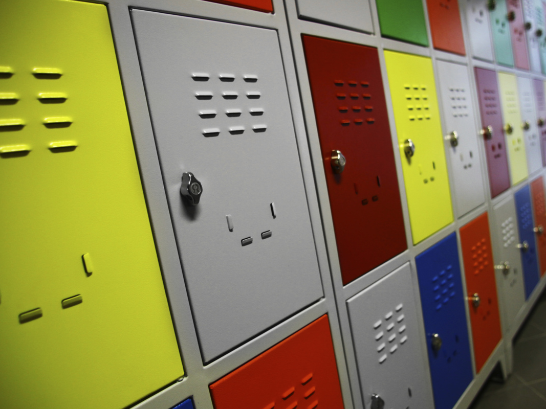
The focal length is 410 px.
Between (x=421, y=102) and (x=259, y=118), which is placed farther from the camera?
(x=421, y=102)

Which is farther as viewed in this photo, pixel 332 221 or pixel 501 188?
pixel 501 188

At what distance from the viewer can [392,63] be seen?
4.73ft

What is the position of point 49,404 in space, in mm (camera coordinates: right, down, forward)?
(-333, 301, 640)

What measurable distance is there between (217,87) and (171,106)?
0.13m

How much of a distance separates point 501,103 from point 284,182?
1.94 meters

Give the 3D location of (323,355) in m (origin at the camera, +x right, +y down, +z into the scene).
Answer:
(0.14, 0.40, 1.08)

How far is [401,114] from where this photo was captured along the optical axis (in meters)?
1.46

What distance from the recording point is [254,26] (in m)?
1.00

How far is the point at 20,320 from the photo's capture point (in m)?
0.62

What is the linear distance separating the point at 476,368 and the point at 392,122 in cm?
124

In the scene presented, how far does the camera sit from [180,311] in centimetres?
81

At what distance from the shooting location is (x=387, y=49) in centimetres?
143

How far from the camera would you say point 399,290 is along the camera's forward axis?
1373 mm

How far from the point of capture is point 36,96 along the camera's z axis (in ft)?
2.18

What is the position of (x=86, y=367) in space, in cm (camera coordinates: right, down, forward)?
(-30, 26, 68)

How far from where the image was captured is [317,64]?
1.14 metres

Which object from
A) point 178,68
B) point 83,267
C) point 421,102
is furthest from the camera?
point 421,102

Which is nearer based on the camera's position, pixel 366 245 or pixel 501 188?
pixel 366 245

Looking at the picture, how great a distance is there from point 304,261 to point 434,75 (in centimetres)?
112

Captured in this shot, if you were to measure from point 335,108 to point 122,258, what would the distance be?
0.73 meters

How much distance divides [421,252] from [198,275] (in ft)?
3.19

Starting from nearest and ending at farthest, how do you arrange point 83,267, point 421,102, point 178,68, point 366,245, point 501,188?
point 83,267 < point 178,68 < point 366,245 < point 421,102 < point 501,188
